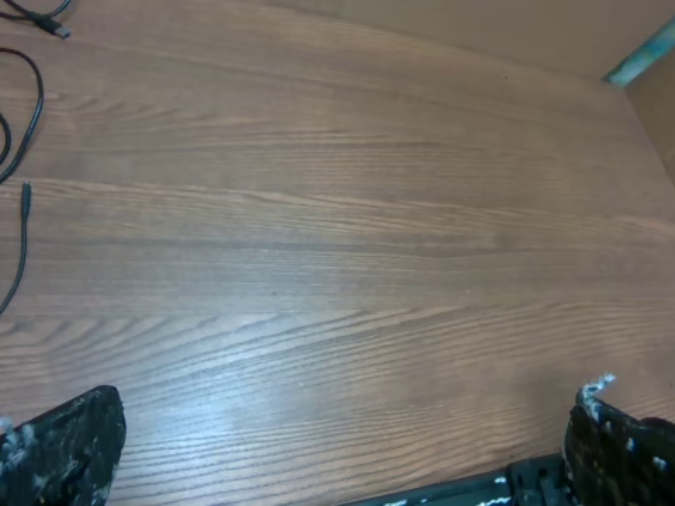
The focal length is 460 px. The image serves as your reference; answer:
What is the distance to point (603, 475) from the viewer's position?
82mm

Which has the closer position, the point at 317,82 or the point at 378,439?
the point at 378,439

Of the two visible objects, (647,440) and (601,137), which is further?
(601,137)

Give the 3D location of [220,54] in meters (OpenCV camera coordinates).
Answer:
(-0.171, -0.290, 0.668)

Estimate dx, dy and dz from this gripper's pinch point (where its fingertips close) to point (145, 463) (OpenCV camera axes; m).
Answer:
(-0.177, 0.158, 0.325)

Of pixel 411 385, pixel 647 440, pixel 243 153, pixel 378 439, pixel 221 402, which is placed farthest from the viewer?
pixel 243 153

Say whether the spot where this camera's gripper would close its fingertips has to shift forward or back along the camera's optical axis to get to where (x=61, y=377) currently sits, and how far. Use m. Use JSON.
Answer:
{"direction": "forward", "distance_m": 0.332}

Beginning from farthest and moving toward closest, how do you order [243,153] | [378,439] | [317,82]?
[317,82], [243,153], [378,439]

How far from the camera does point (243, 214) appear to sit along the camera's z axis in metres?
0.567

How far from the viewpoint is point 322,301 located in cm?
55.2

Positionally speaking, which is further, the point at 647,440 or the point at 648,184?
the point at 648,184

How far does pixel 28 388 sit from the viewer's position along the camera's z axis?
415mm

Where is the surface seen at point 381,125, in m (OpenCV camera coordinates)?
(0.070, -0.201, 0.719)

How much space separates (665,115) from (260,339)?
1.020 m

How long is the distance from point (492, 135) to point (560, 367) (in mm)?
412

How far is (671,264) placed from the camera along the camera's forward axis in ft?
2.727

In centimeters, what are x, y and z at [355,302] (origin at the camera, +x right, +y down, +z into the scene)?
(2.2, 6.2, 56.6)

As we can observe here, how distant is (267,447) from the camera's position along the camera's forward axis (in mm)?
461

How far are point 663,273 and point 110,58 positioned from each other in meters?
0.958

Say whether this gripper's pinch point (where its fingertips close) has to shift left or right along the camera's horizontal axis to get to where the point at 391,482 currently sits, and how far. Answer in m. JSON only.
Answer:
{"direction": "right", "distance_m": 0.056}

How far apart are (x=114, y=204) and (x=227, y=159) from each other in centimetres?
14.7

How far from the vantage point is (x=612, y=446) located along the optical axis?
0.257 feet

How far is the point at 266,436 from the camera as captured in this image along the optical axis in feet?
1.526

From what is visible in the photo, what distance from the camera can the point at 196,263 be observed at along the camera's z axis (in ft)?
1.701

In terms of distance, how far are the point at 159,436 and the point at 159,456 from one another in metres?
0.017

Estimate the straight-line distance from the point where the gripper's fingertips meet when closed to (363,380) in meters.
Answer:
0.447

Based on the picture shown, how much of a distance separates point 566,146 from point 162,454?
852 mm
